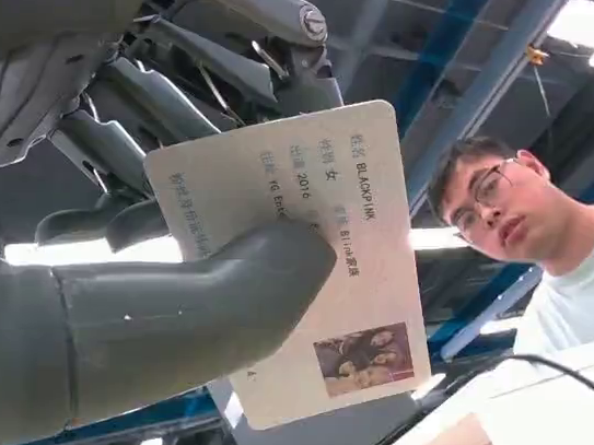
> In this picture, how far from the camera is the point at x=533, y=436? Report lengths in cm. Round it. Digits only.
29
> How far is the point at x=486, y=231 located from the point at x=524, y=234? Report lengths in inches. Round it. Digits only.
2
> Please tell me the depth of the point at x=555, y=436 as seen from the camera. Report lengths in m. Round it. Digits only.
0.29
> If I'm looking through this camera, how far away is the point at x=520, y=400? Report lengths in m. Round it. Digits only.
0.30
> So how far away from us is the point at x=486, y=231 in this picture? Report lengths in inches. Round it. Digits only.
28
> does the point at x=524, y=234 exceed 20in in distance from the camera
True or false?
true
